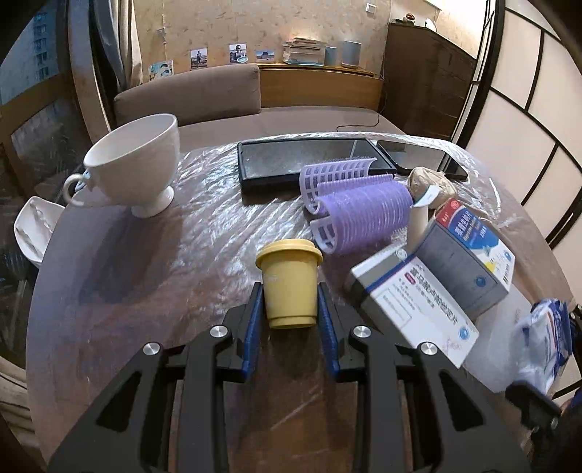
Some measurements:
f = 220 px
Query: Measured from the camera, what are the coordinates of the yellow cup along x forward, y right, z up? Please use metres.
Result: (0.102, 0.000, -0.022)
